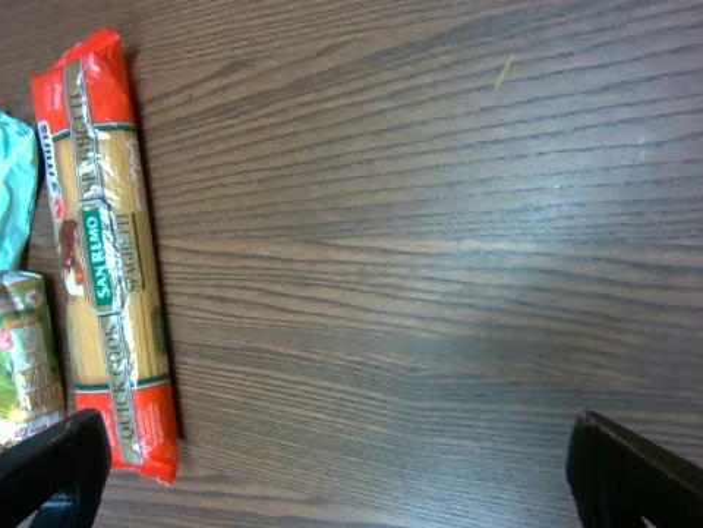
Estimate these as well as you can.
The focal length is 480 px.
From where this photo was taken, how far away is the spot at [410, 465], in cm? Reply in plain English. 27.6 cm from the camera.
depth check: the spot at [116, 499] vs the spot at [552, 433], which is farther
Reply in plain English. The spot at [116, 499], I'd say.
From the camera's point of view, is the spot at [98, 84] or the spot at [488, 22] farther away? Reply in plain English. Probably the spot at [98, 84].
